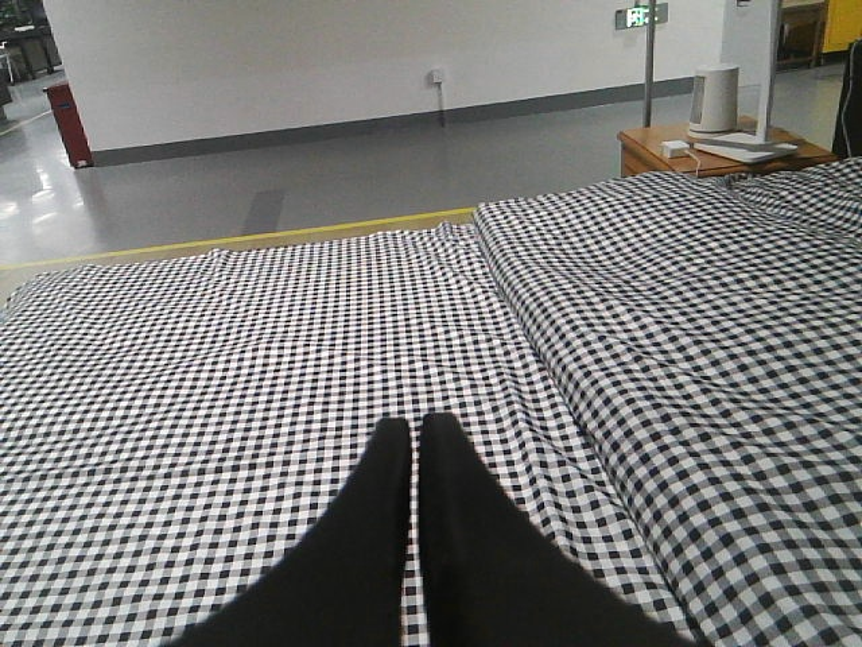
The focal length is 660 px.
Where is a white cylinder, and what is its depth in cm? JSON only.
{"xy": [717, 81], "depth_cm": 179.7}
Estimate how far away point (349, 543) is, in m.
0.09
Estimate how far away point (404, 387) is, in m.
0.93
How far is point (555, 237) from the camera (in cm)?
120.2
